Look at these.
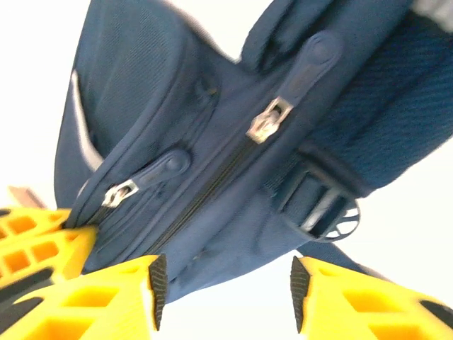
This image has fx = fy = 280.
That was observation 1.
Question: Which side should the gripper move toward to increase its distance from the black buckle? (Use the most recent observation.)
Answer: left

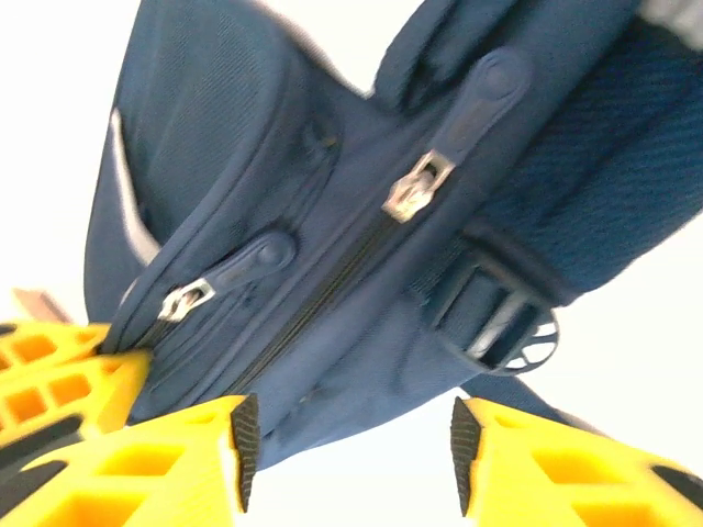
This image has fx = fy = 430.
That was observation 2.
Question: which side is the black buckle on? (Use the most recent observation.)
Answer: right

